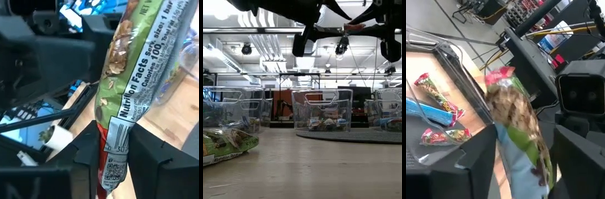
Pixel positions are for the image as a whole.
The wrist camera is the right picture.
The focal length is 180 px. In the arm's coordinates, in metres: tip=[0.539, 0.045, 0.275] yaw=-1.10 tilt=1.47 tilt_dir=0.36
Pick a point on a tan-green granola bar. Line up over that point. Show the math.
Tan-green granola bar: at (515, 119)
Going straight down, the gripper lands at: (525, 132)
Gap right in the picture ≈ -0.013 m
Gap up in the picture ≈ -0.004 m
Picture right, in the arm's axes = (cos(yaw), sin(yaw)) = (cos(-1.10), sin(-1.10)) = (0.454, -0.891)
Picture up, in the arm's axes = (-sin(yaw), cos(yaw)) = (0.891, 0.454)
Move = gap right × picture right + gap up × picture up = -0.013 × (0.454, -0.891) + (-0.004) × (0.891, 0.454) = (-0.009, 0.010) m
Target = tip + move = (0.539, 0.045) + (-0.009, 0.010) = (0.530, 0.055) m
Length of the move = √((-0.009)² + 0.010²) = 0.013 m
Lined up already (within 0.02 m)? 0.013 < 0.02, so yes
